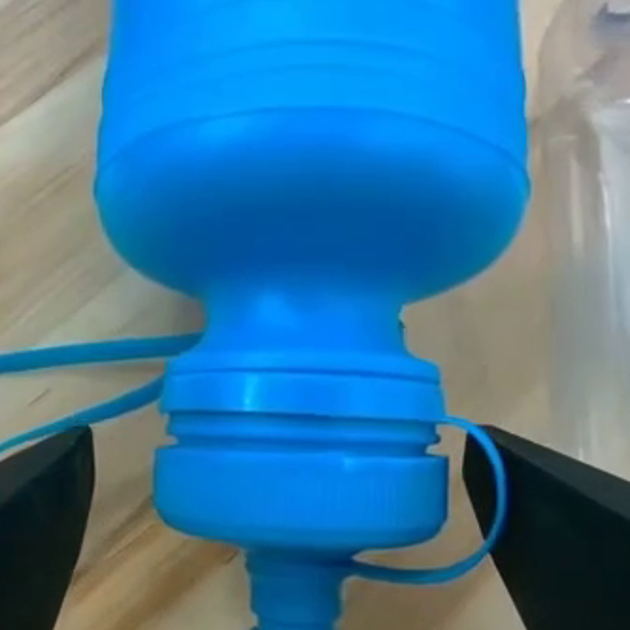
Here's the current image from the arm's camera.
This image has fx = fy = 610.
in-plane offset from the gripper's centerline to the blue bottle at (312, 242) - right 0.1 centimetres, then up 4.1 centimetres
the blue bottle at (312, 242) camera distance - 7.9 centimetres
